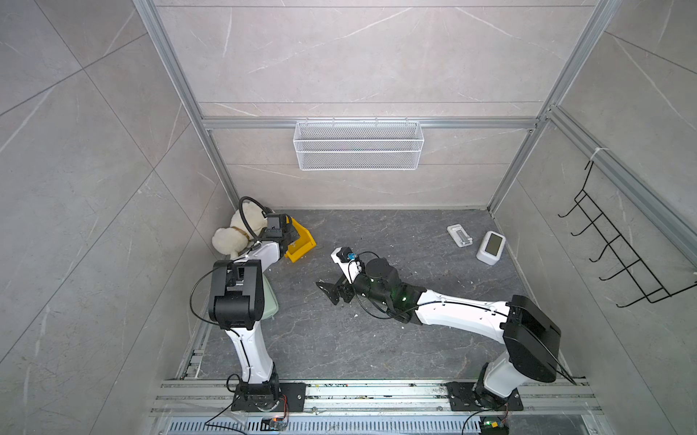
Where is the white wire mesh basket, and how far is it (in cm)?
(321, 148), 90.5 cm
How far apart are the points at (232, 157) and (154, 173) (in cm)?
36.0
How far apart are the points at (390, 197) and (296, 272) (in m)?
0.536
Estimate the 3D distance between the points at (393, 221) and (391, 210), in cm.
6.9
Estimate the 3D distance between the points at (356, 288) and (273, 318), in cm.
38.0
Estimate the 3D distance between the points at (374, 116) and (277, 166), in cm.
44.3
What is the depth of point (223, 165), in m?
1.067
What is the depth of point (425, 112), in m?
0.924
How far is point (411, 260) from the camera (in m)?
1.057
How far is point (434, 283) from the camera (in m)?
0.996
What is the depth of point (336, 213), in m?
1.221
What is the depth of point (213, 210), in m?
1.043
